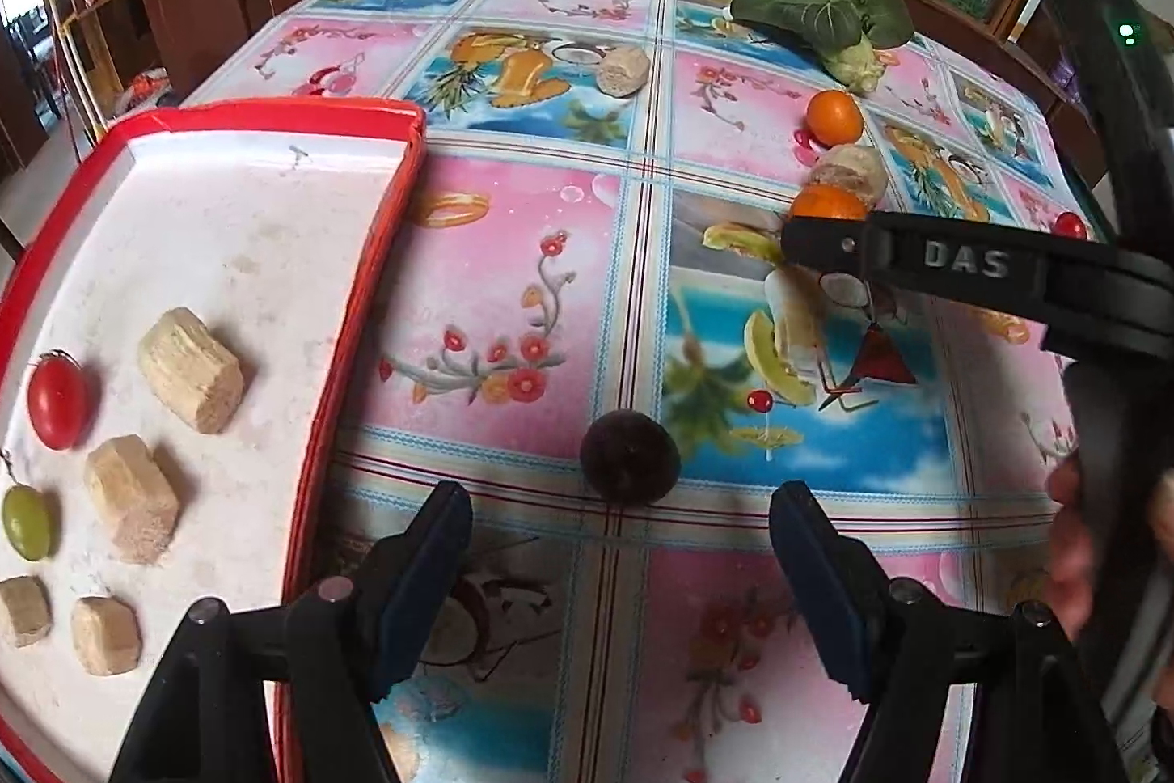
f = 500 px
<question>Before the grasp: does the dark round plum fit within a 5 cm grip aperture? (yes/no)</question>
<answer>yes</answer>
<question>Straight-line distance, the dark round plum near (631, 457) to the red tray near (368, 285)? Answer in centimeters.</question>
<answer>9.0</answer>
